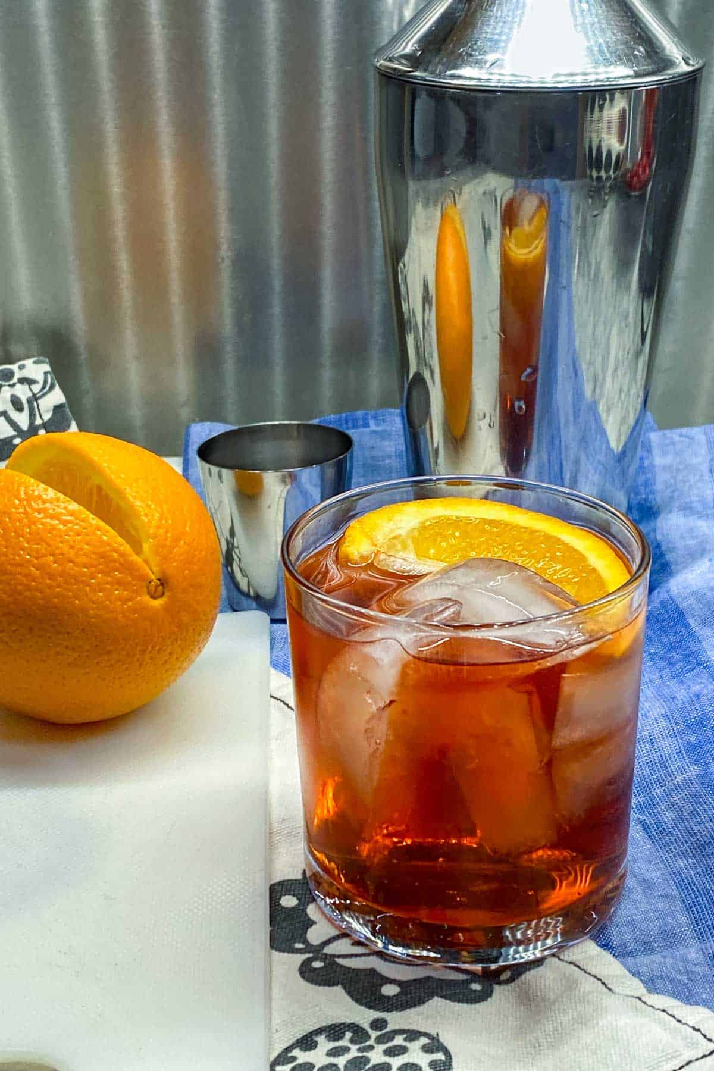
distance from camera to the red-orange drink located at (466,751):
36 cm
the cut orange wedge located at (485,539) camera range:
41 cm
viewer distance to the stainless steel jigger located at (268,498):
55 cm
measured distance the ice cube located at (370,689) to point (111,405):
38 cm
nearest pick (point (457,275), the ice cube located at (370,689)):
the ice cube located at (370,689)
